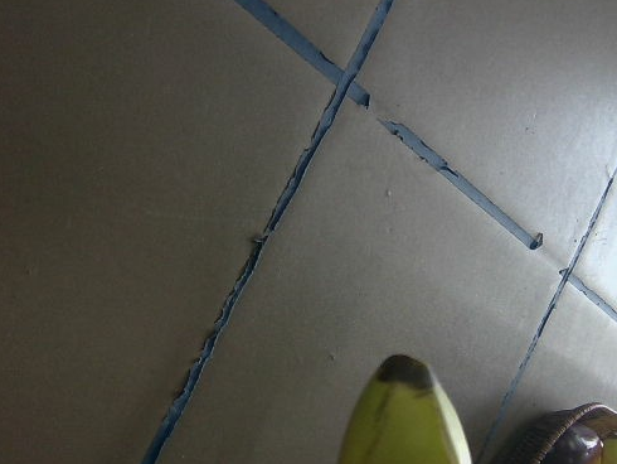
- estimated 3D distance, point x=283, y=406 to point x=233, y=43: 9.6 inches
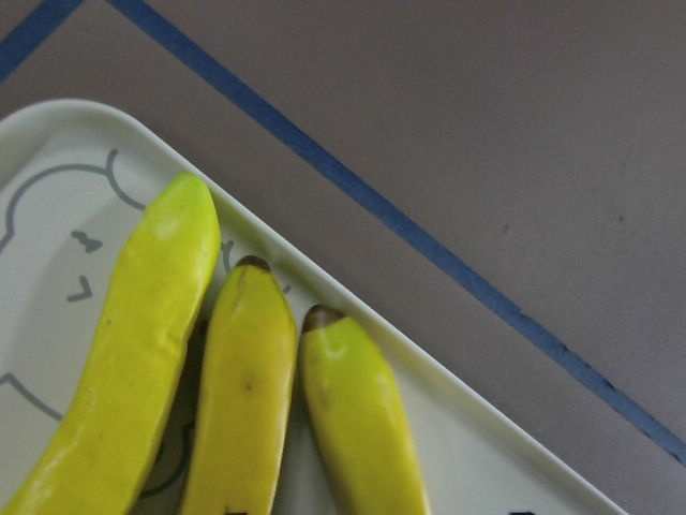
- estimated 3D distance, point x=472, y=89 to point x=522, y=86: 1.2 inches
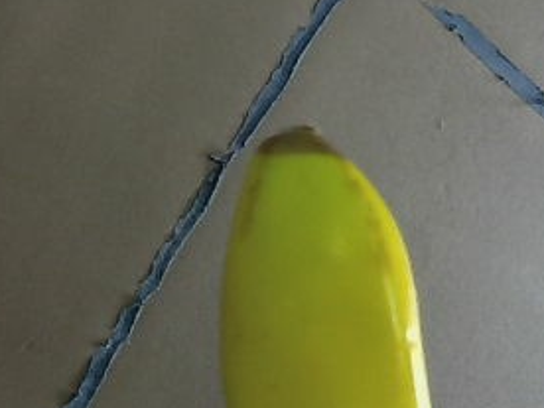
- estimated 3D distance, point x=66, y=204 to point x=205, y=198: 2.2 inches
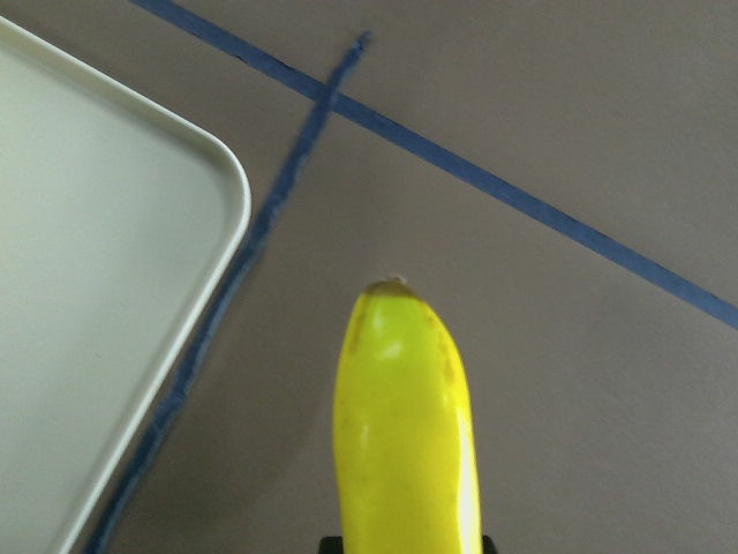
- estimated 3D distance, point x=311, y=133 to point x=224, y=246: 2.8 inches
